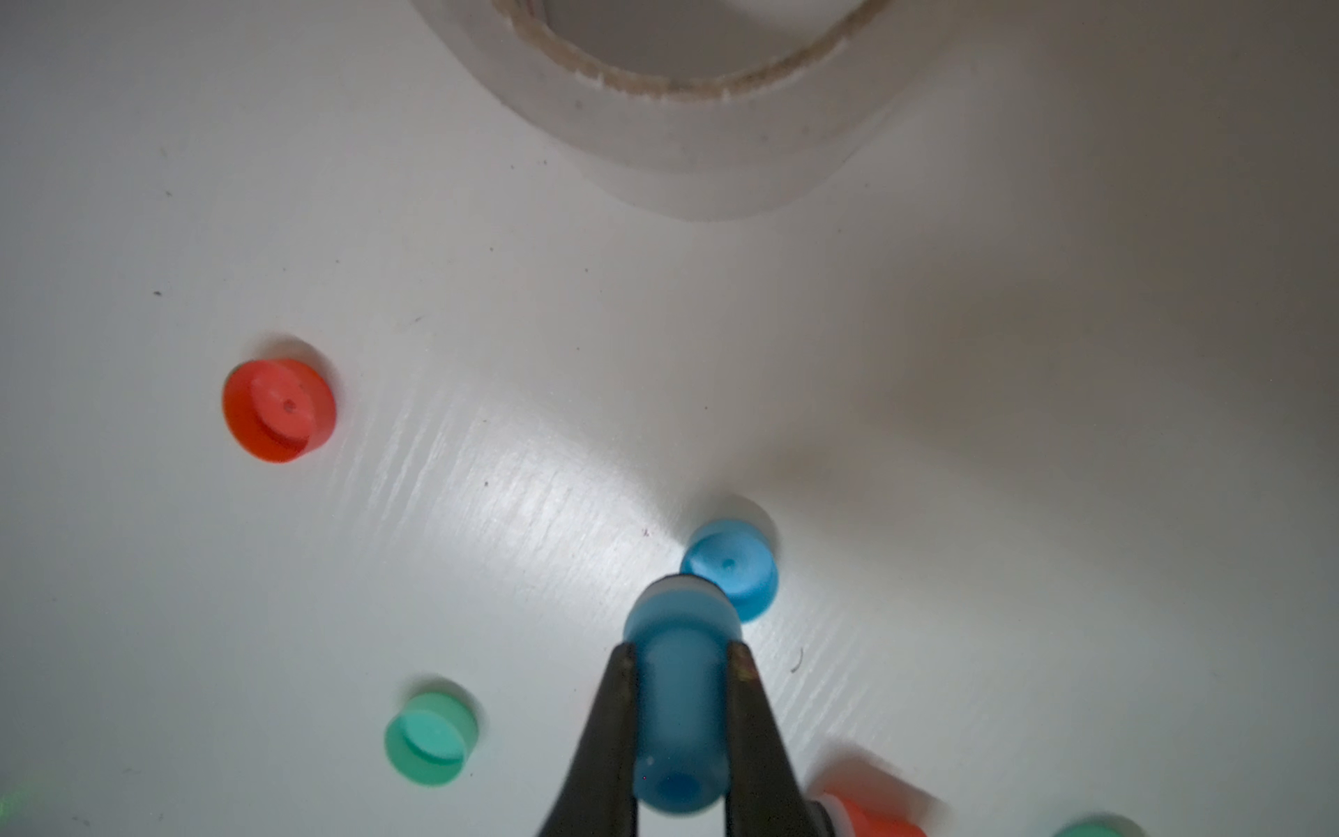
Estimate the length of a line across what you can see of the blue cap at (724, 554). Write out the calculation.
Actual size ≈ 2.8 cm
Edges: (696, 531), (775, 595)
Apparent size = √((775 − 696)² + (595 − 531)²) = 102 px
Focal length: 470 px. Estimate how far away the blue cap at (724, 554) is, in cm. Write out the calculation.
Depth = focal length × actual size ÷ apparent size = 470 × 2.8 ÷ 102 = 12.9 cm
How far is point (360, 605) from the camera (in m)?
0.145
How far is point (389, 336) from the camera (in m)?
0.128
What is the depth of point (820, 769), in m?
0.147
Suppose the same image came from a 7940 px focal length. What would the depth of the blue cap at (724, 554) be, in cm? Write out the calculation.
Depth = focal length × actual size ÷ apparent size = 7940 × 2.8 ÷ 102 = 218.0 cm
